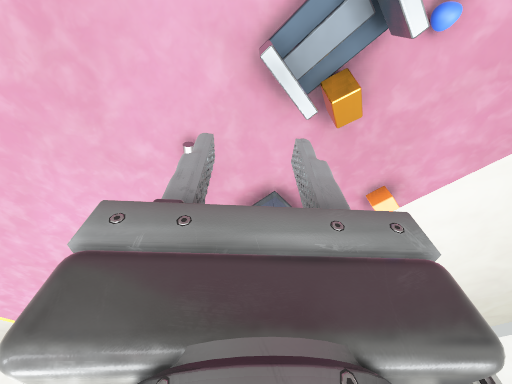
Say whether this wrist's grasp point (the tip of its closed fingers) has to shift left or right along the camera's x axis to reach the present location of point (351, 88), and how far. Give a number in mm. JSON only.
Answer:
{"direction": "right", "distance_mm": 124}

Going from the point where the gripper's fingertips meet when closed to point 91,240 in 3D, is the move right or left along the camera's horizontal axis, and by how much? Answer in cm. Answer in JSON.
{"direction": "left", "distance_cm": 4.5}

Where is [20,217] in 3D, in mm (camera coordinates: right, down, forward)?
(-534, 58, 505)

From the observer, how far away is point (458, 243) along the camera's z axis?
1.985 meters

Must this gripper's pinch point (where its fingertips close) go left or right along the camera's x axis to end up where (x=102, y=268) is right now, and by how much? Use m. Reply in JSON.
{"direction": "left", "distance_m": 0.037}

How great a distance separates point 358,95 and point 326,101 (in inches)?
1.80

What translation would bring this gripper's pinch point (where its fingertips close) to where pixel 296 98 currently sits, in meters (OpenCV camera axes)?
(0.050, -0.080, 0.105)

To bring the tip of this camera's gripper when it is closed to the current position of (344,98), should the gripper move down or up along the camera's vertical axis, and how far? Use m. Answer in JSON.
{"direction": "up", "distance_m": 0.089}

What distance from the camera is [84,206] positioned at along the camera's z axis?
0.487m

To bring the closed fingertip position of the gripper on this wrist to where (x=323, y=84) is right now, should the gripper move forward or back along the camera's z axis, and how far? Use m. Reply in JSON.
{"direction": "forward", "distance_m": 0.146}

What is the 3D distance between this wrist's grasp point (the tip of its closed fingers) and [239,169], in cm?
27.4

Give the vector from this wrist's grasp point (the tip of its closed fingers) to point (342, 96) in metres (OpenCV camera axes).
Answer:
(0.113, -0.092, 0.127)

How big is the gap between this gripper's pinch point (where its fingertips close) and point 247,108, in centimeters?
22.3

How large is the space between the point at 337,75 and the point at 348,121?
66mm

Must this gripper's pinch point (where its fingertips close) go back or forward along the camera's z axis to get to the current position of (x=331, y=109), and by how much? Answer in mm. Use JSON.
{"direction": "forward", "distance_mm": 148}

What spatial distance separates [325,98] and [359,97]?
0.152ft

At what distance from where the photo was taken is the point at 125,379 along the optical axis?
0.149 feet

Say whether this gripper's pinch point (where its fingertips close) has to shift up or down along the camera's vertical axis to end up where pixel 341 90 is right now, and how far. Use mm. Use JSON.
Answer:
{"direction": "up", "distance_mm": 101}

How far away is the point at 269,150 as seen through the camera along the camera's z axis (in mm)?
407

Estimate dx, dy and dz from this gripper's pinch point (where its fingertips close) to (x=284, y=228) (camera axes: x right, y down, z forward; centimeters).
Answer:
(1.1, 4.3, -8.9)
